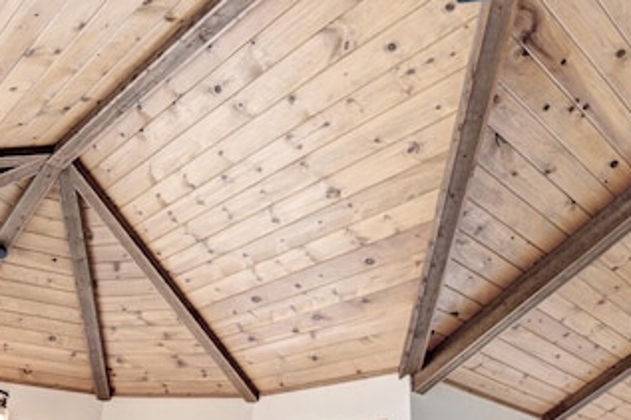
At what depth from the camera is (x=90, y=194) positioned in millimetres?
3377

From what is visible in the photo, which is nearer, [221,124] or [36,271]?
[221,124]

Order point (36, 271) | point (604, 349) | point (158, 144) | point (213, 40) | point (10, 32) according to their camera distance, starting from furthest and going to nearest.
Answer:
1. point (604, 349)
2. point (36, 271)
3. point (158, 144)
4. point (213, 40)
5. point (10, 32)

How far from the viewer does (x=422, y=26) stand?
8.65 feet

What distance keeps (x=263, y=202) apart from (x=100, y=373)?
2.22 metres

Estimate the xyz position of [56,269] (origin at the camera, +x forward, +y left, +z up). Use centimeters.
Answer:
(386, 169, -39)

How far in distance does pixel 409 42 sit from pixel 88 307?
2.72 metres

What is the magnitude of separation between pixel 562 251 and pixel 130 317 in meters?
2.81

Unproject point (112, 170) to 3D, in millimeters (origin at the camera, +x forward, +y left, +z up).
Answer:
(3340, 1129, 217)

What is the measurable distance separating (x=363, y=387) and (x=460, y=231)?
141cm

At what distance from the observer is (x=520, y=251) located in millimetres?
3643

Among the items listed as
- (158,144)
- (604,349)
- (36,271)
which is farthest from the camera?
(604,349)

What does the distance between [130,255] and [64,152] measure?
0.90 metres

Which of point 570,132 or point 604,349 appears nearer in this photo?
point 570,132

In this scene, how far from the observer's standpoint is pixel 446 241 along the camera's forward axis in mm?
3235

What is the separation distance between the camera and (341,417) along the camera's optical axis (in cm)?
415

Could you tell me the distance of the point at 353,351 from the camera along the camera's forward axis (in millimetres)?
4084

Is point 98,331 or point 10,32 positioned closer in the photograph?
point 10,32

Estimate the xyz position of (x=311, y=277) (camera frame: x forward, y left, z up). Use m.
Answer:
(3.73, 0.04, -0.41)

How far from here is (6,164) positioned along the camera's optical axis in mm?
3020

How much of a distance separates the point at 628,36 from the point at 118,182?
257 centimetres

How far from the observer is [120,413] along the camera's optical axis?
4.71m

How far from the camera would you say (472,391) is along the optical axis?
4.44 m
